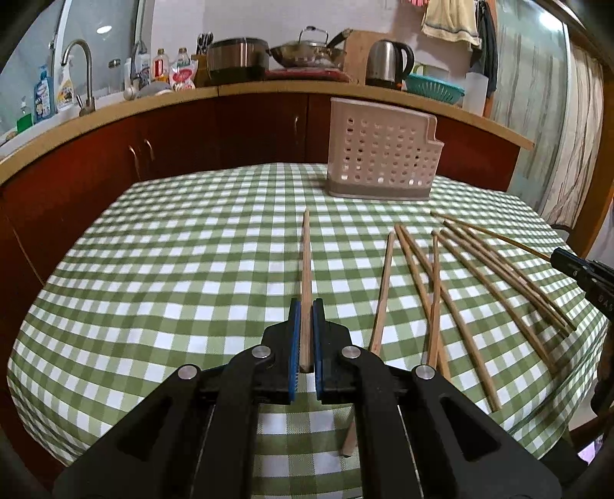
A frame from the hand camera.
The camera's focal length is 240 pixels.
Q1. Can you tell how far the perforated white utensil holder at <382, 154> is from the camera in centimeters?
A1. 30.8 centimeters

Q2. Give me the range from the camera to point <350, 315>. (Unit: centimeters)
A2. 18.3 centimeters

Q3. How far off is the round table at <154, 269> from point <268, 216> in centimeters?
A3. 15.4 centimeters

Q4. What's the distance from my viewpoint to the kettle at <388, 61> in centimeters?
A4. 63.9 centimeters

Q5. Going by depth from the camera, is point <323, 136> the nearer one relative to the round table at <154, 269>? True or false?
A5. False

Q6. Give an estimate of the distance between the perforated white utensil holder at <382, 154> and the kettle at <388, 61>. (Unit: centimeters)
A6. 67.5 centimeters

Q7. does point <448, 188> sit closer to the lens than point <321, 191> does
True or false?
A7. False

